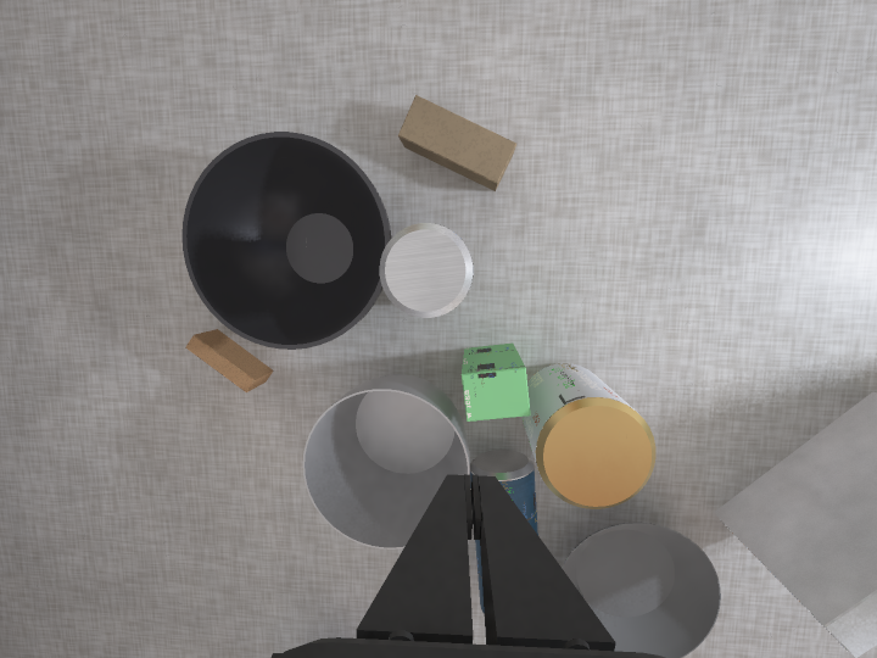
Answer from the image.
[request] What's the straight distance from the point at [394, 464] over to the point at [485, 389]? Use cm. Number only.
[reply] 15.6
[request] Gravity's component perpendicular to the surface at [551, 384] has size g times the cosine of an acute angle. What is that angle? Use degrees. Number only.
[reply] 90
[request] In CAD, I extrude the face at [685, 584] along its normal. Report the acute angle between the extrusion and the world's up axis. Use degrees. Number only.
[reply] 47
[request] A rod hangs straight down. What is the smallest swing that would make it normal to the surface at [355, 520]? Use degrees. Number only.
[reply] 88
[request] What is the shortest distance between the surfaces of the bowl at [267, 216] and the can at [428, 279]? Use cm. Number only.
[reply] 0.6
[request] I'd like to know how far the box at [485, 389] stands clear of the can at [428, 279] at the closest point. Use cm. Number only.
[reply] 4.3
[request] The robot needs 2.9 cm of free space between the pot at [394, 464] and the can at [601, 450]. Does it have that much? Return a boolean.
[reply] true
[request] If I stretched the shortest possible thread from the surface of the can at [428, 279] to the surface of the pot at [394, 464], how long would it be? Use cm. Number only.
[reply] 5.6
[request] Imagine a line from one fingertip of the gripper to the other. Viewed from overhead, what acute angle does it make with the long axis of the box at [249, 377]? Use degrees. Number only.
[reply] 35
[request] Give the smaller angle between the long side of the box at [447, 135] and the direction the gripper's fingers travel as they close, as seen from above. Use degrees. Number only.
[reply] 24
